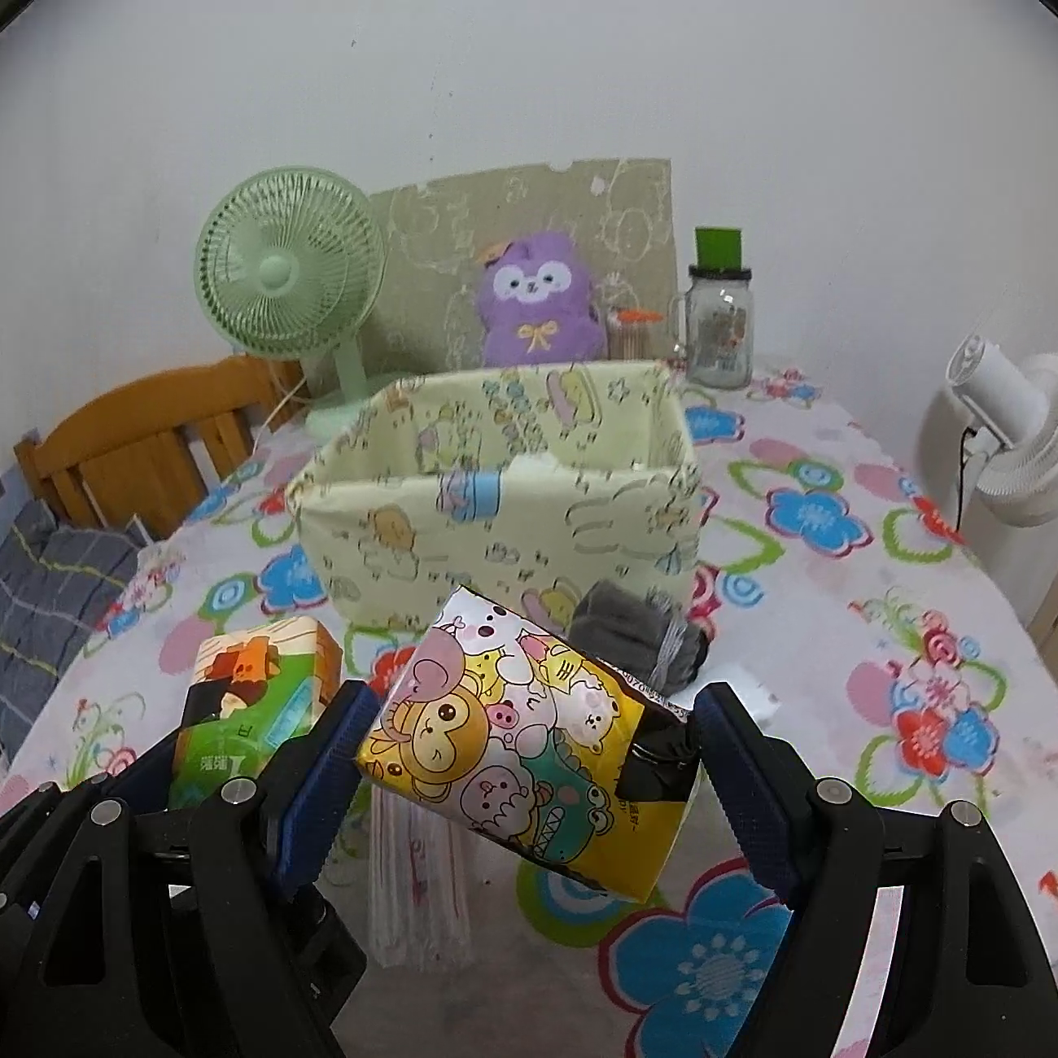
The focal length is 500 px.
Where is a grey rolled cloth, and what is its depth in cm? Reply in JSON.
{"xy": [643, 631], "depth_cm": 20.3}
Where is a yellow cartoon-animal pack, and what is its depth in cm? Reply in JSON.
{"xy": [533, 741], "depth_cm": 10.0}
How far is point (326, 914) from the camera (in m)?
0.066
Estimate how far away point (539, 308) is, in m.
0.506
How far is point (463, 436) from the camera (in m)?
0.348
